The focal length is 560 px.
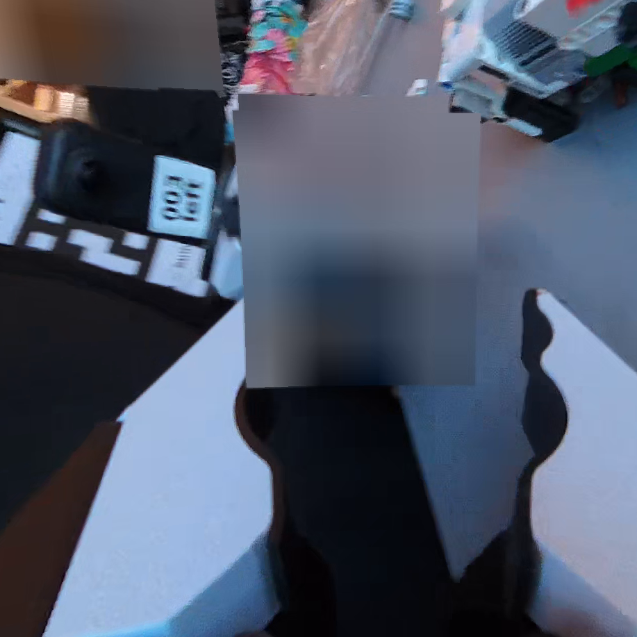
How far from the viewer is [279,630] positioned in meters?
0.24

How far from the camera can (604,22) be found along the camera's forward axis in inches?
6.38

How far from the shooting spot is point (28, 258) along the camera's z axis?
0.41 m

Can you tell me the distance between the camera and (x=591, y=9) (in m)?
0.16

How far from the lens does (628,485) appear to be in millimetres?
71

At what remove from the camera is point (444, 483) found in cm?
26.4

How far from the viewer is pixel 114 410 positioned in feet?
1.01

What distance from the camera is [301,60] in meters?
0.69
